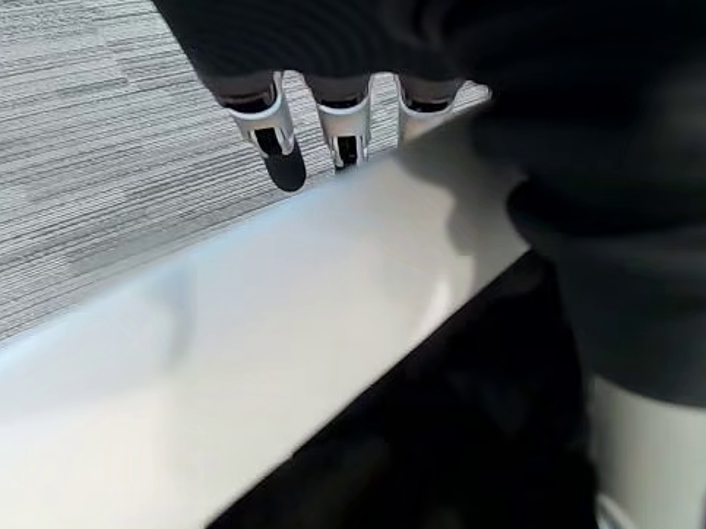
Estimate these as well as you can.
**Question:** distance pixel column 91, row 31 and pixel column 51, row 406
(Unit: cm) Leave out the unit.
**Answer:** 77.6

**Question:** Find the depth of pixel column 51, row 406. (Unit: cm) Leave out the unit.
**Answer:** 6.5

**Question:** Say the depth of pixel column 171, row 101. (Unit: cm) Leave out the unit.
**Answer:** 67.6

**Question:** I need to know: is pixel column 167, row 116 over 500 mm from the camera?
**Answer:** Yes.

